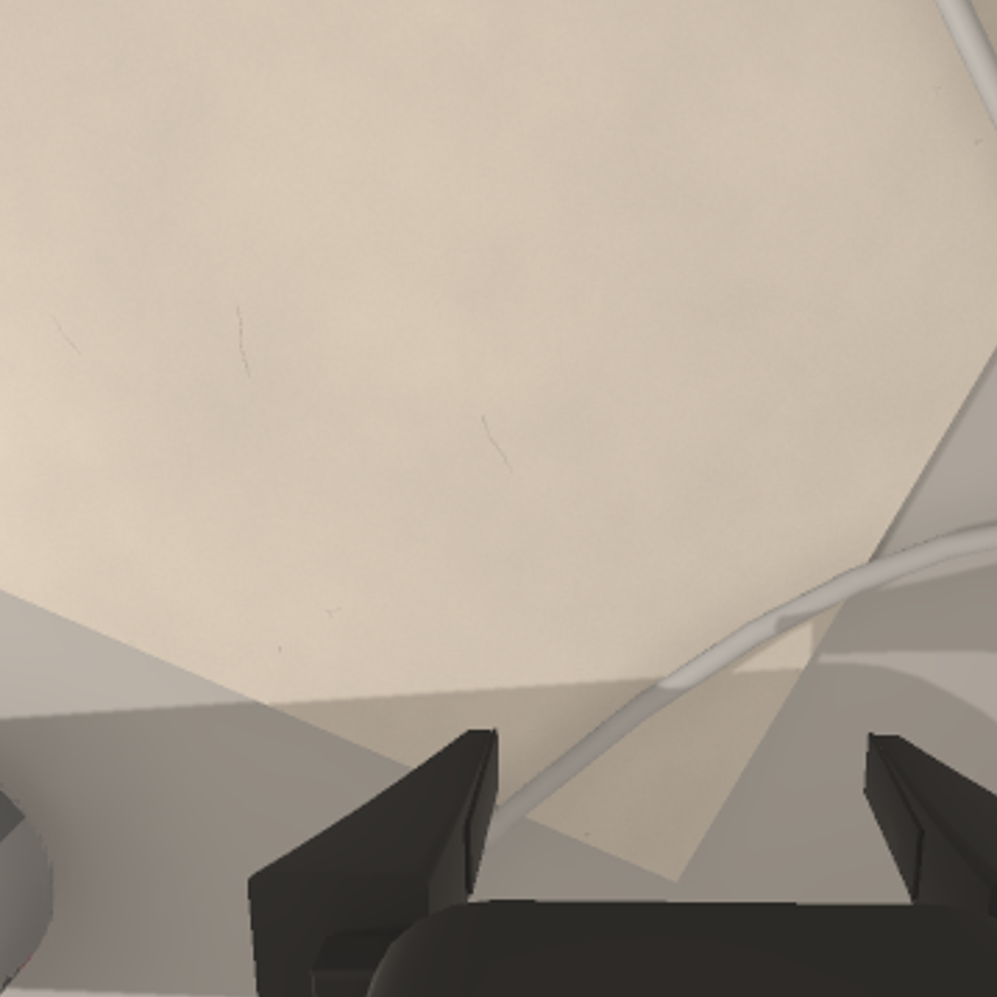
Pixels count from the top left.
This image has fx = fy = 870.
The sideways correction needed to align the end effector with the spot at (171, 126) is 92 mm left.
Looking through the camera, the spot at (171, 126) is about 158 mm away.
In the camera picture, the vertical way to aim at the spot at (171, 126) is up.
